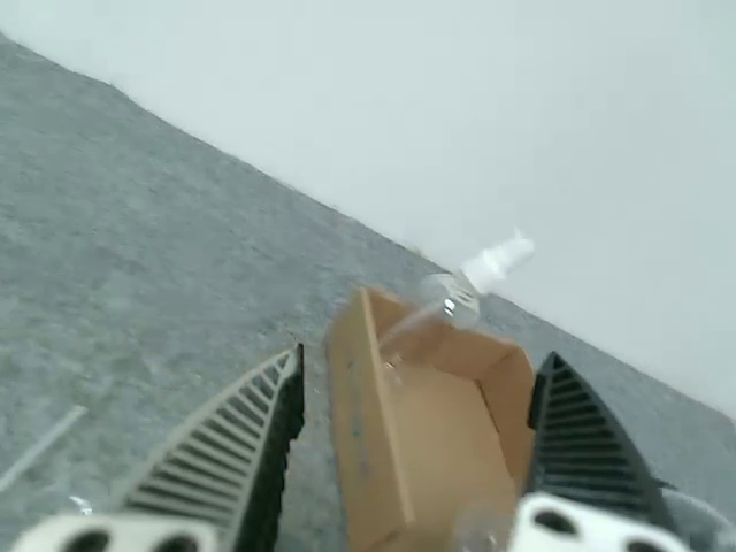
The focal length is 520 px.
Q1. Depth of pixel (582, 219) from the viewer?
A1. ~535mm

Q2. What distance separates pixel (323, 273) from the camera?
A2. ~431mm

Q3. Tell me the distance from the viewpoint to pixel (443, 227).
A3. ~564mm

Q4. Depth of pixel (332, 145) from the viewer?
A4. ~497mm

